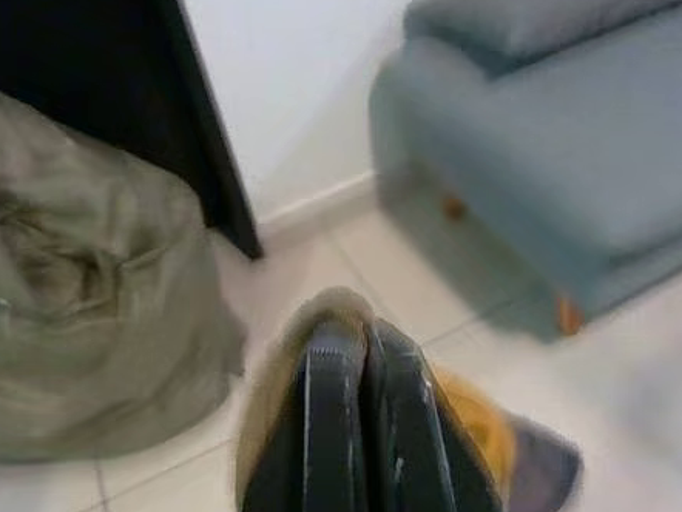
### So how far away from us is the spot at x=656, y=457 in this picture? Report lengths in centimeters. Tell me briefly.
About 88.3 cm from the camera.

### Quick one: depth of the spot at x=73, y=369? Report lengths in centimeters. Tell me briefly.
About 85.4 cm from the camera.

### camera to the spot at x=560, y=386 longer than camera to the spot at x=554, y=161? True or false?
true

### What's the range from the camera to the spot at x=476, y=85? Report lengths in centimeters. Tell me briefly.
Around 92.9 cm.

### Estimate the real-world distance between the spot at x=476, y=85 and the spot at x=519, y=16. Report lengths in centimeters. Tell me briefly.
About 11.1 cm.

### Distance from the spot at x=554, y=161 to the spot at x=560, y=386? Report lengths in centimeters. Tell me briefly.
That's roughly 36.1 cm.

